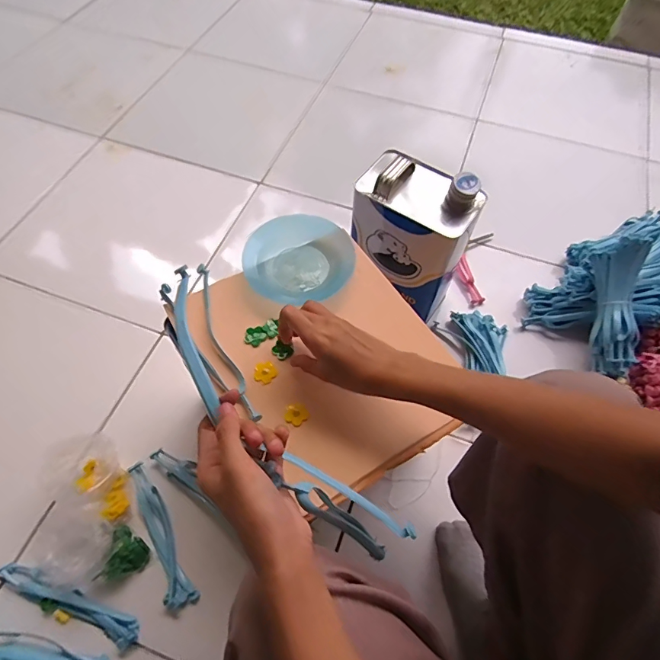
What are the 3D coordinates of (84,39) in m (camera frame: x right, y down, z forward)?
(-0.663, -0.784, 1.191)

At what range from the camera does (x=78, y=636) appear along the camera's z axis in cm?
54.8

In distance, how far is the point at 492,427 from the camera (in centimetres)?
35.1

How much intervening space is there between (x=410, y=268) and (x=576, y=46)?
3.106 feet

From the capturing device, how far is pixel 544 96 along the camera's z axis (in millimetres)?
1220

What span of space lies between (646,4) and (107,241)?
1.546 metres

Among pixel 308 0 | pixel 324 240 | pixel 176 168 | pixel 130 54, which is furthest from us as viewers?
pixel 308 0

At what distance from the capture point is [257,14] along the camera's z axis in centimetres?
135.5

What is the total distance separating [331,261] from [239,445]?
0.921 feet

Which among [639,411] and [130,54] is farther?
[130,54]

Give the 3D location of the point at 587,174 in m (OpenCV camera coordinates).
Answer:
(0.562, -0.340, 0.962)

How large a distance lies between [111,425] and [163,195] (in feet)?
1.673

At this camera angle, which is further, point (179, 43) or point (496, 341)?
point (179, 43)

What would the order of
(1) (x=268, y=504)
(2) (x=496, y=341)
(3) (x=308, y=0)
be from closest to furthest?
1. (1) (x=268, y=504)
2. (2) (x=496, y=341)
3. (3) (x=308, y=0)

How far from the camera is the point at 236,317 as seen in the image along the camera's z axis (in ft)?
1.631

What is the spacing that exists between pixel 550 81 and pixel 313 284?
1.109 meters

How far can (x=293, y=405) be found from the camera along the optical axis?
44.6cm

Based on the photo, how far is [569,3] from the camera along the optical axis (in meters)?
1.670

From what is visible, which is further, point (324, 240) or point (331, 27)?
point (331, 27)

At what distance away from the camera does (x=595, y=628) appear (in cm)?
34.0

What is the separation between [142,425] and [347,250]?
1.394ft

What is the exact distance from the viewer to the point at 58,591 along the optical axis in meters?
0.546

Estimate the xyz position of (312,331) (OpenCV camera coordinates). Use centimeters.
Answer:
(-1.6, 0.2, 40.4)
